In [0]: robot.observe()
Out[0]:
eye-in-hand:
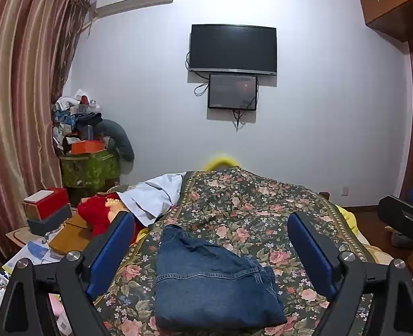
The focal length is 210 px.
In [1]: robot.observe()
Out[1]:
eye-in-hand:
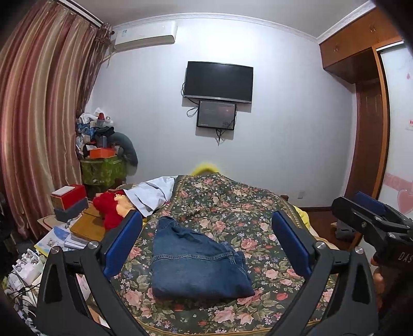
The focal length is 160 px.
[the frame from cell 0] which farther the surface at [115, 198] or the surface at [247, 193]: the surface at [247, 193]
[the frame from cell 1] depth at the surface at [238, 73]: 1.520 m
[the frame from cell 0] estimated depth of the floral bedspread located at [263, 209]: 0.792 m
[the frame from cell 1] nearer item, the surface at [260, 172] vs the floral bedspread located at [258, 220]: the floral bedspread located at [258, 220]
